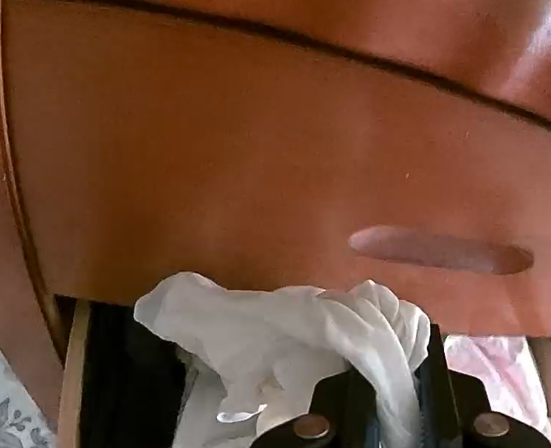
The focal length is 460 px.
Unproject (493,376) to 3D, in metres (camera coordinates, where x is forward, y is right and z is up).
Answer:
(0.251, 0.134, -0.099)

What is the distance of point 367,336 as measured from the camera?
0.106m

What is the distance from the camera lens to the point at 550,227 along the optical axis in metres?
0.183

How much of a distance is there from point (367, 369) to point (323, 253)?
3.44 inches

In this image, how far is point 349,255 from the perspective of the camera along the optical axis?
188mm

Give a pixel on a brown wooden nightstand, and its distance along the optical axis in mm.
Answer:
(246, 84), 127 mm

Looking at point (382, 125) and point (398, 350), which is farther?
point (382, 125)

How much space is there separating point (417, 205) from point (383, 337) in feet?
0.247

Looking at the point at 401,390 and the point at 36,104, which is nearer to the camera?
the point at 401,390

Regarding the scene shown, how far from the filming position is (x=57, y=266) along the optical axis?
0.588 feet

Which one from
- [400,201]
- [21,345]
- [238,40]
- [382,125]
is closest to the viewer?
[238,40]

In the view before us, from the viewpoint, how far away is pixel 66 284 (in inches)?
7.46

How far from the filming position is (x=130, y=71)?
121 millimetres

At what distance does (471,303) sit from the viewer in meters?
0.228

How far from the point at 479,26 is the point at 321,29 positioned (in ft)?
0.151

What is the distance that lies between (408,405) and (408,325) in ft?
0.078

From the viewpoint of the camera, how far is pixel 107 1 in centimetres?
10.6

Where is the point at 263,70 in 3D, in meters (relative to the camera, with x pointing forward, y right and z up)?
(0.124, -0.005, 0.043)
